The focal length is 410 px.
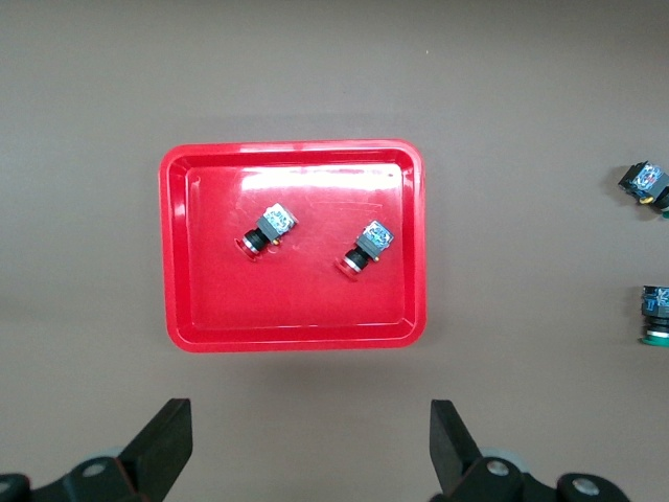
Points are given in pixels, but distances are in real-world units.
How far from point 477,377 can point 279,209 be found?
0.347 m

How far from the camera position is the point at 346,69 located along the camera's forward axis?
52.5 centimetres

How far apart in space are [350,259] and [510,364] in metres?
0.266

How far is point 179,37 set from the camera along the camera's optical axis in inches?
20.49

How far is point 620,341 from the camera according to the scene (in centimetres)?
54.8

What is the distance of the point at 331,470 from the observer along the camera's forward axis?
555 mm

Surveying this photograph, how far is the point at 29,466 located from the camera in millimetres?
551

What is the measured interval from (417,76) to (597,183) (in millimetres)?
279

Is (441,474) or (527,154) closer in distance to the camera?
(441,474)

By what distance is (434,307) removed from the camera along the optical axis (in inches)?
21.42

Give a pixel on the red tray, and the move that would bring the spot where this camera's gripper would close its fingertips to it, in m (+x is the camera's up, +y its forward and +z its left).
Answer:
(209,302), offset (-0.001, 0.375, 0.160)

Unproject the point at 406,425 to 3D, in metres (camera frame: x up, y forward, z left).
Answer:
(-0.232, 0.552, -0.094)

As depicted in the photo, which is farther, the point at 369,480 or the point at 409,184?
the point at 369,480

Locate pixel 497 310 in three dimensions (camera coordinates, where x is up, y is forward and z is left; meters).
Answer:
(-0.074, 0.545, -0.215)

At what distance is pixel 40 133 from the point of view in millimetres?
526

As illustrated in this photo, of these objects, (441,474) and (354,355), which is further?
(354,355)

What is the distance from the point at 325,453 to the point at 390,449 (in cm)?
8.9

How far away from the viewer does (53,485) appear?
0.346ft
